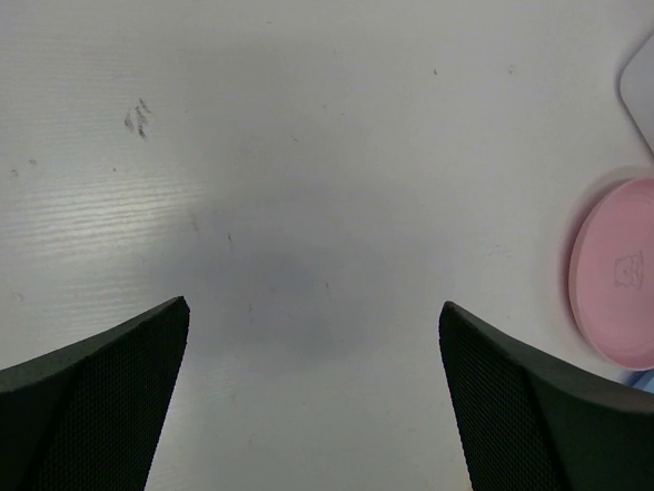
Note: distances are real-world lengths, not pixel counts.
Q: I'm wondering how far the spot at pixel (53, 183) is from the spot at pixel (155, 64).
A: roughly 106 millimetres
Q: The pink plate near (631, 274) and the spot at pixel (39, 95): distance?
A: roughly 557 millimetres
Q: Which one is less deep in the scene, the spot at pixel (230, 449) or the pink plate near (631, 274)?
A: the spot at pixel (230, 449)
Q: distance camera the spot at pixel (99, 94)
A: roughly 293 millimetres
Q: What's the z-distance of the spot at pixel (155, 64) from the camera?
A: roughly 303 millimetres
